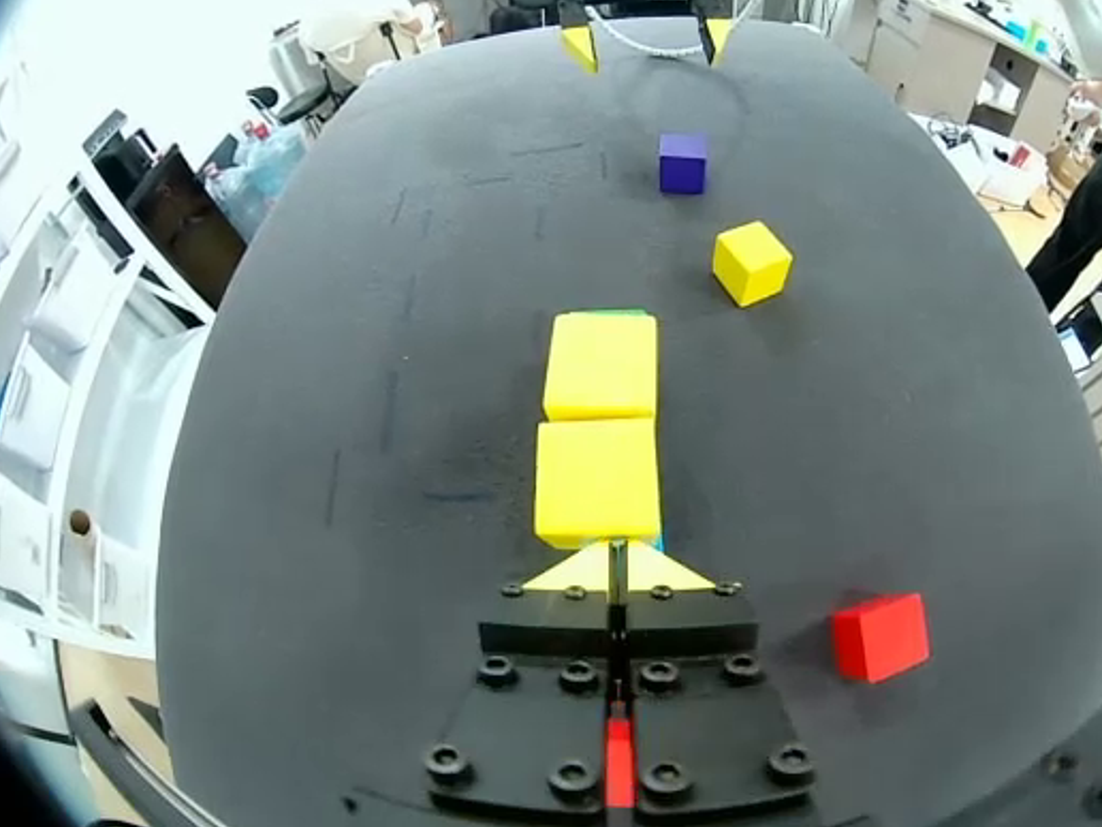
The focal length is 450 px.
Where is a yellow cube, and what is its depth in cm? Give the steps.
Pixel: (599, 464)
Edges: (537, 486), (656, 481)
Apparent size = √((656 − 537)² + (486 − 481)²) = 119 px
Real size ≈ 3.0 cm
Depth = focal length × real size ÷ apparent size = 450 × 3.0 ÷ 119 = 11.3 cm
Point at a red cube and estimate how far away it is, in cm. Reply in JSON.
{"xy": [883, 631], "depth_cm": 13.1}
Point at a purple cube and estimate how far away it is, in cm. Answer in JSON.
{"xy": [684, 154], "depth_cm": 26.5}
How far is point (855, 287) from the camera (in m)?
0.246
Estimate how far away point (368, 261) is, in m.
0.281
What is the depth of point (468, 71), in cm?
43.8
